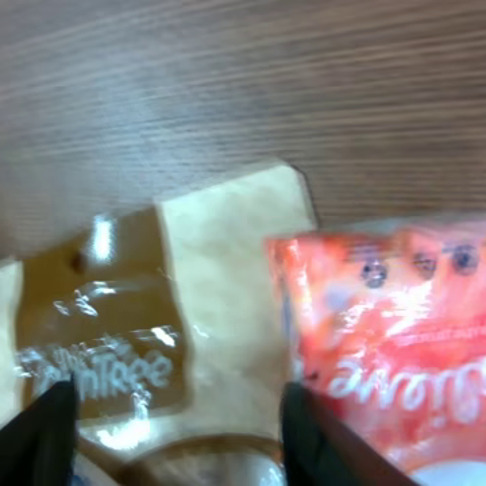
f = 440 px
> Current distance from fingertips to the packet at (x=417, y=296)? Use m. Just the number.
0.054
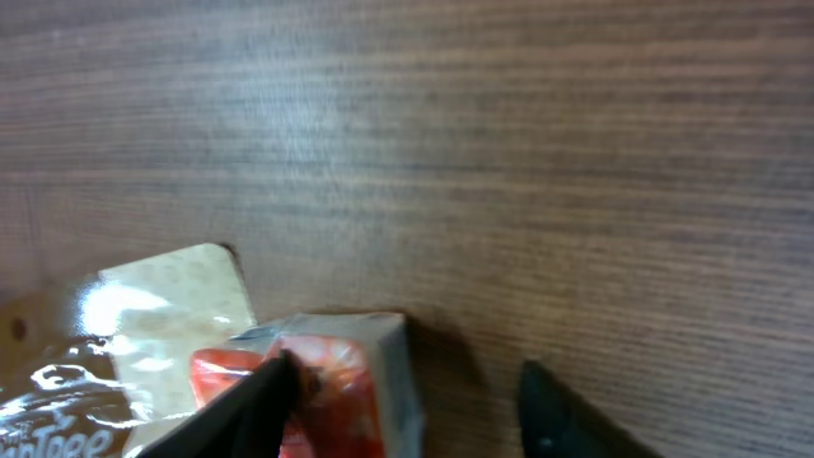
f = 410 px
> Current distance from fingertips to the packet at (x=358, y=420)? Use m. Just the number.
0.013
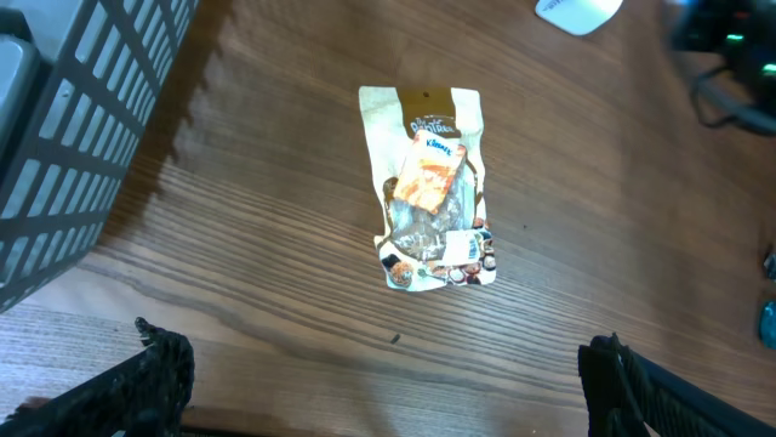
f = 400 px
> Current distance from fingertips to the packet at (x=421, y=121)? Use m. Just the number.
0.359
